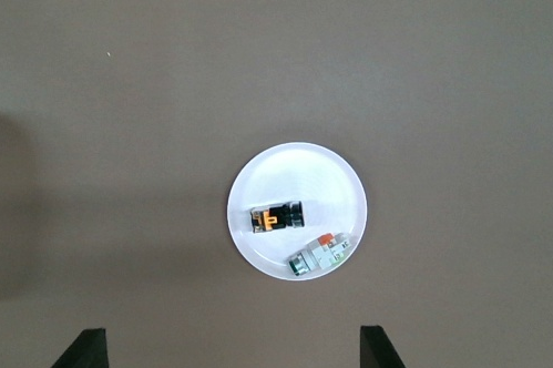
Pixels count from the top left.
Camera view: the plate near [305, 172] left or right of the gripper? It's right for the plate near [305, 172].
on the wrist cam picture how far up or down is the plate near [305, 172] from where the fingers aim 2.1 cm up relative to the gripper axis.
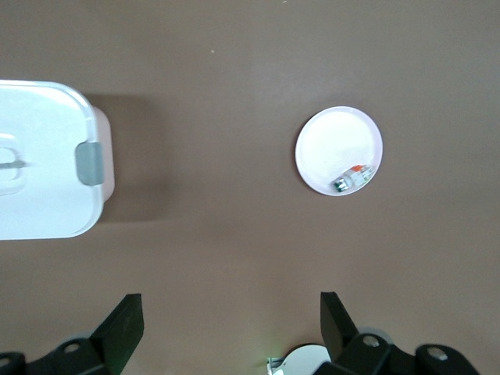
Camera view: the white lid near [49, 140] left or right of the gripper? It's left for the white lid near [49, 140].
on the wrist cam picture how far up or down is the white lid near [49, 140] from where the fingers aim 9.9 cm up relative to the gripper axis.
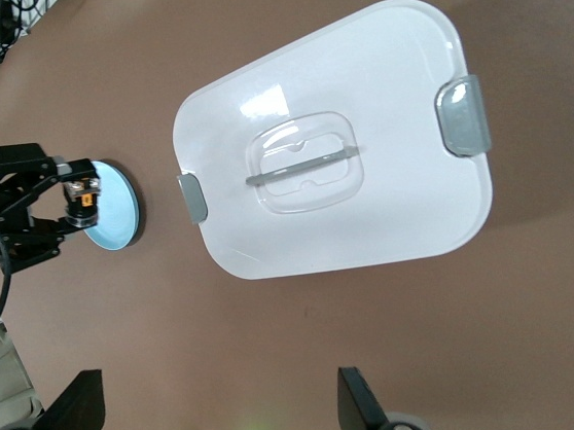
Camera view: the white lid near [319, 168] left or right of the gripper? It's right for the white lid near [319, 168].
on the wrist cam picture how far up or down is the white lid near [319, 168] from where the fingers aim 9.6 cm up relative to the gripper axis.
